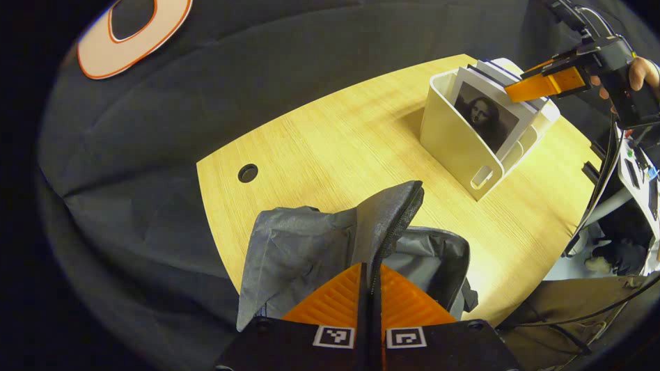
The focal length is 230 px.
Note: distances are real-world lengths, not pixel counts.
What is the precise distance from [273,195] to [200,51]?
406mm

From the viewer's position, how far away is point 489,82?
0.858ft

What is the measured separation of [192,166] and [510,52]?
1419mm

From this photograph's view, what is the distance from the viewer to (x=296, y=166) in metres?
0.532

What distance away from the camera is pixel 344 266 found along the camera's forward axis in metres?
0.372

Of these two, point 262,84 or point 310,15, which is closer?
point 310,15

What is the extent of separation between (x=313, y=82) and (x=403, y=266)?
562 millimetres

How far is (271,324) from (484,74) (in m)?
0.462

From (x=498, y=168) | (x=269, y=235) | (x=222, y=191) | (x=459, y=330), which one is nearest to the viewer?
(x=459, y=330)

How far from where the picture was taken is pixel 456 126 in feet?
1.170

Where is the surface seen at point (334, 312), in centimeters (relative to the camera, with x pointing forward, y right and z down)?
(8.8, -0.1, 6.6)

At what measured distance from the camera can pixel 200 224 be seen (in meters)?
0.654

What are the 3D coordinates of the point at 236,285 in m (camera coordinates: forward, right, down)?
(0.406, -0.209, 0.240)

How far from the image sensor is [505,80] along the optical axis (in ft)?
0.915

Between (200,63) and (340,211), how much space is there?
479mm

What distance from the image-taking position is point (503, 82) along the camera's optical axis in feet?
0.937

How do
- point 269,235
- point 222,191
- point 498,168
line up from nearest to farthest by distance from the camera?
1. point 498,168
2. point 269,235
3. point 222,191

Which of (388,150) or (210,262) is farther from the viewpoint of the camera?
(210,262)

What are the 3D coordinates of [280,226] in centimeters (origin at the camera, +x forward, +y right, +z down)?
(42.0, -9.7, 9.0)

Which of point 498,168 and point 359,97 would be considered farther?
point 359,97

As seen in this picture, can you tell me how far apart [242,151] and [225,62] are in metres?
0.278

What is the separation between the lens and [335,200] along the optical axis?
0.472 metres

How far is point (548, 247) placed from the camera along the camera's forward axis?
317 millimetres
